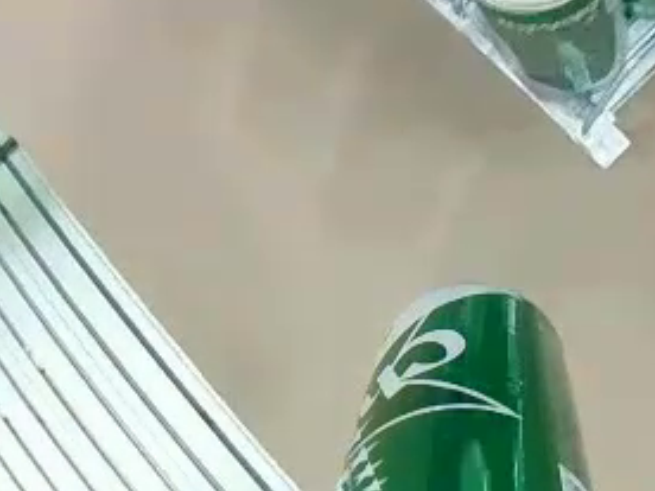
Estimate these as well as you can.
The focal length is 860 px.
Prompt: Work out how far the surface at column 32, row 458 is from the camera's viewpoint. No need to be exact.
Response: 65 cm

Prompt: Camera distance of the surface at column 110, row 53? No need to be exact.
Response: 48 cm

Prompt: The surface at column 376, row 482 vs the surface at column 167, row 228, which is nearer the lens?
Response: the surface at column 376, row 482

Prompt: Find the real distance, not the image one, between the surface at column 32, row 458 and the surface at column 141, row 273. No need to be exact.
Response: 28 cm

